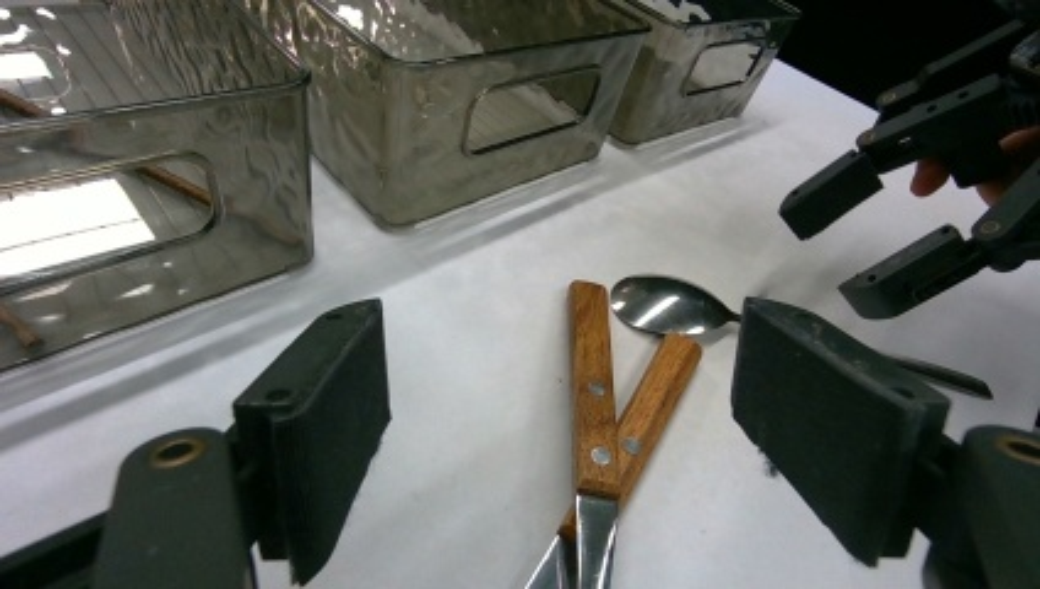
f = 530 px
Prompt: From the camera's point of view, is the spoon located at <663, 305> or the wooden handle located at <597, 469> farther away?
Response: spoon

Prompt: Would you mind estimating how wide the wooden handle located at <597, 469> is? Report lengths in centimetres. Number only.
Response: 1.3

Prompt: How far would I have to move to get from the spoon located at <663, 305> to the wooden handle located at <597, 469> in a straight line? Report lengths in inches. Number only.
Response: 4.0

